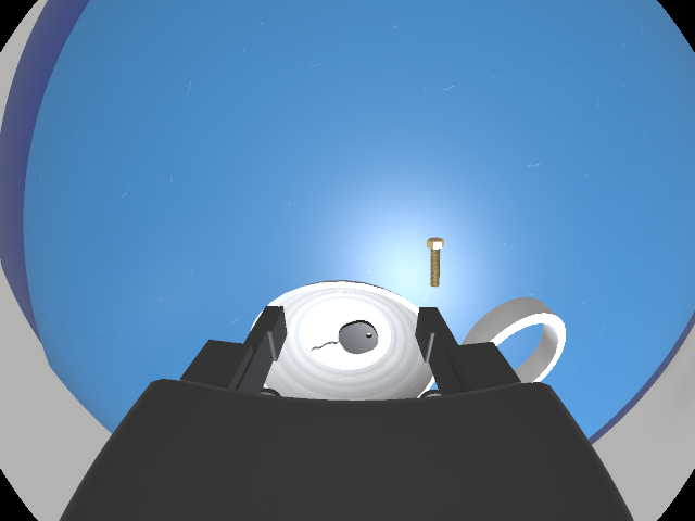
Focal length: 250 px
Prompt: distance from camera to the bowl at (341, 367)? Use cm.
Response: 17.9 cm.

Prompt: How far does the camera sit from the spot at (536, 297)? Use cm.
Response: 15.6 cm.

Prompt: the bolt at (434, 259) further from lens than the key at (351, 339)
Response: No.

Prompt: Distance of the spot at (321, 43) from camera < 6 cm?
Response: No.

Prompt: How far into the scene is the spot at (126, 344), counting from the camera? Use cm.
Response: 20.4 cm.

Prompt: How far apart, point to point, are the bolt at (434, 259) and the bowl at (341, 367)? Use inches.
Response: 4.1 in.

